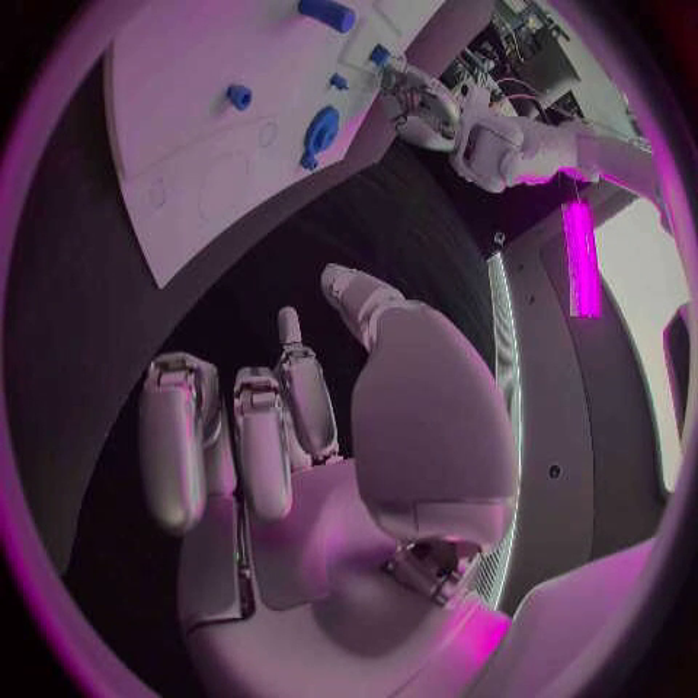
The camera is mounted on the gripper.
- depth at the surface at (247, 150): 135mm
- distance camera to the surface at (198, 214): 136mm
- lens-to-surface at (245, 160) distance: 142mm
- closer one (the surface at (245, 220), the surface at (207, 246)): the surface at (207, 246)
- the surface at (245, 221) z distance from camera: 235mm
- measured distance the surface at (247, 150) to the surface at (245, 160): 10mm
